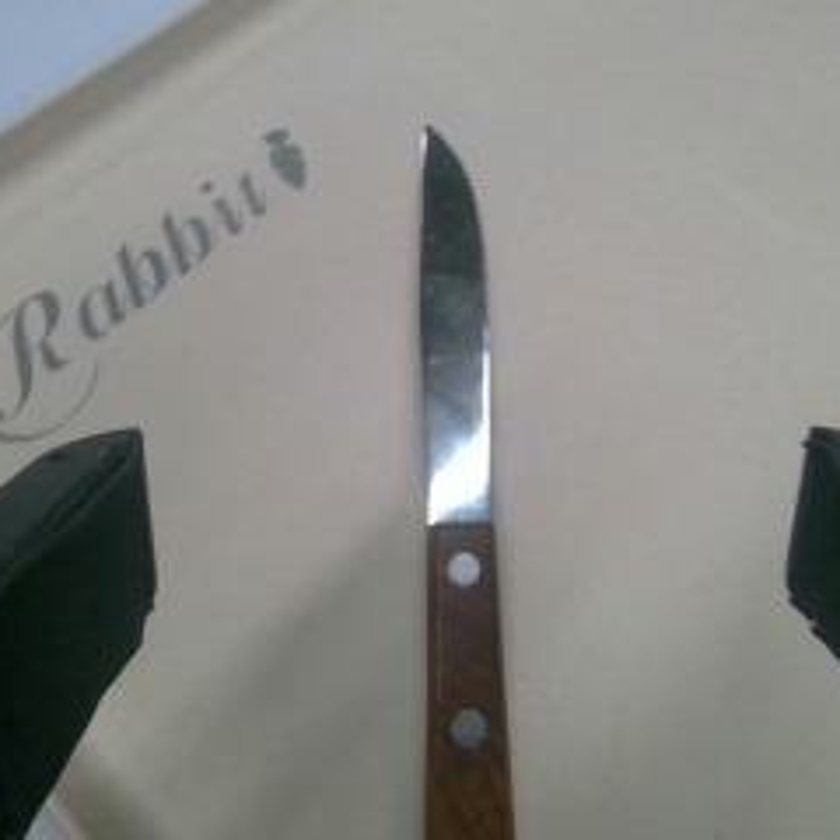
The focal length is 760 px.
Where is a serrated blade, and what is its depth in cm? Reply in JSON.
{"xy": [456, 320], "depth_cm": 17.4}
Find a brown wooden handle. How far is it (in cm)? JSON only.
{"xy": [467, 792], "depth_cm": 13.3}
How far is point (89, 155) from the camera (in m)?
0.192
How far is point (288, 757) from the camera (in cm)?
13.7
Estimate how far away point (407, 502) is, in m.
0.157
